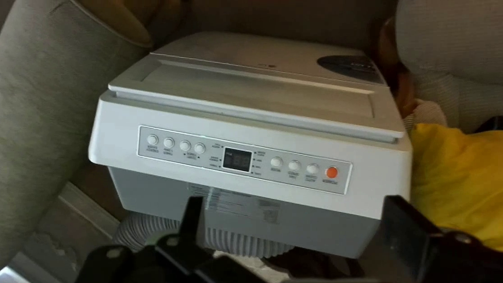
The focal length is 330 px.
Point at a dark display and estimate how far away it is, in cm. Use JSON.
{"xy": [237, 160], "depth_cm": 48.3}
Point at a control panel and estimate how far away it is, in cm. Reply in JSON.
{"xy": [265, 164], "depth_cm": 47.8}
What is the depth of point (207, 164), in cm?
49.4
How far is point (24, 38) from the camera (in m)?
0.587
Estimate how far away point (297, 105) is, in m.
0.478
